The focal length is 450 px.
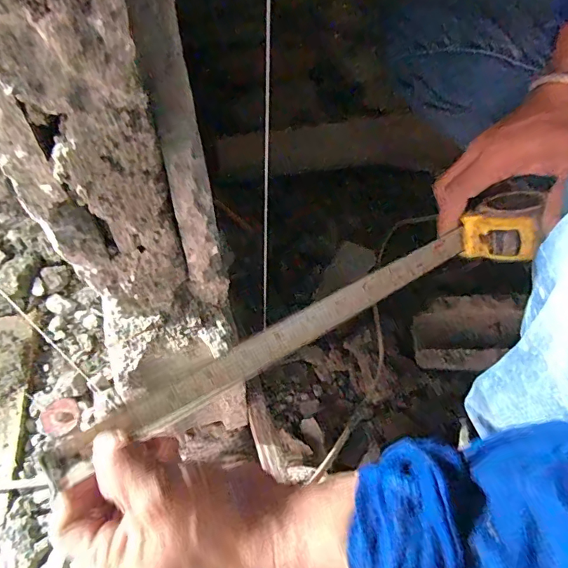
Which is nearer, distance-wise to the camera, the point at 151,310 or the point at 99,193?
the point at 99,193

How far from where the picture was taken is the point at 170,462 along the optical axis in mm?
266

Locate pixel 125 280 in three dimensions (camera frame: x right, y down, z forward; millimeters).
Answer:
(-104, -2, 296)

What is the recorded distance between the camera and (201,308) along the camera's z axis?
33.9cm

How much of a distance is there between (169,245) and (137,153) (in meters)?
0.076

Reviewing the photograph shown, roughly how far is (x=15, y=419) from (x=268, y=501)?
0.495 meters

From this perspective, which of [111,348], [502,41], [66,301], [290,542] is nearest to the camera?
[290,542]

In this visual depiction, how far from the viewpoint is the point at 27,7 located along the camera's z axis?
15.0 centimetres

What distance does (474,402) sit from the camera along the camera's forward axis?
0.355 m

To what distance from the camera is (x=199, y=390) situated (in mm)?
272

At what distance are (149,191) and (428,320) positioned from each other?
43.7 centimetres

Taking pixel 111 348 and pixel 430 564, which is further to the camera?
pixel 111 348

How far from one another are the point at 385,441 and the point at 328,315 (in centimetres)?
30.5

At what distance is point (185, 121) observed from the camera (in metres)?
0.228

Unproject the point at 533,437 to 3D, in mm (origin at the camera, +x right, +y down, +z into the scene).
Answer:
(119, 73, 215)

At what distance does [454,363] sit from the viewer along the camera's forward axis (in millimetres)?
558

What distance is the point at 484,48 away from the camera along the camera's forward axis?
1.384 feet

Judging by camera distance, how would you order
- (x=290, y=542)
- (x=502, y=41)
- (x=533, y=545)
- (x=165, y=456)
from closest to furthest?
(x=533, y=545) < (x=290, y=542) < (x=165, y=456) < (x=502, y=41)

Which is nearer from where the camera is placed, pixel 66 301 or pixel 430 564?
pixel 430 564

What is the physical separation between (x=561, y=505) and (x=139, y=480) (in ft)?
0.614

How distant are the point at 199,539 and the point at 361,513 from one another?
79mm

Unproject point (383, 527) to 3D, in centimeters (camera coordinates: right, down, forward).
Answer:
(4.7, 11.4, 21.2)

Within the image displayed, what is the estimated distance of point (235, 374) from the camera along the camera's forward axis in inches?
11.07
